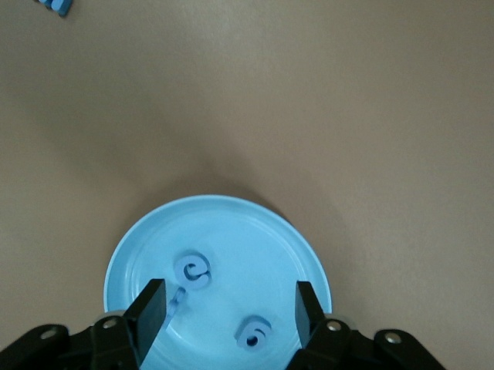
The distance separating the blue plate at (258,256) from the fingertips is one hundred three millimetres.
